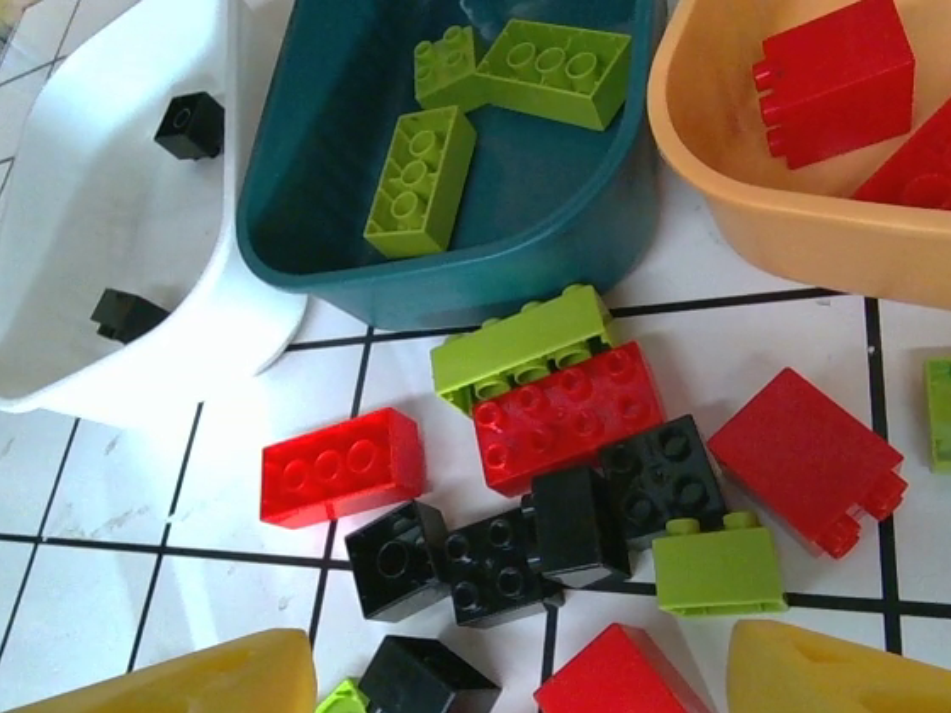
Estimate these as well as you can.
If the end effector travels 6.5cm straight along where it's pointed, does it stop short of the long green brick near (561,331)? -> yes
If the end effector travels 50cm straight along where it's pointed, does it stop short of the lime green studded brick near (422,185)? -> no
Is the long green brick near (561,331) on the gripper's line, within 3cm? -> yes
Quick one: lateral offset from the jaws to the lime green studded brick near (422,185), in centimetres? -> For the lime green studded brick near (422,185): 3.7cm to the left.
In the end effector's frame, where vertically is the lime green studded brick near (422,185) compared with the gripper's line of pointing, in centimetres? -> 3.2cm up in the tool frame.
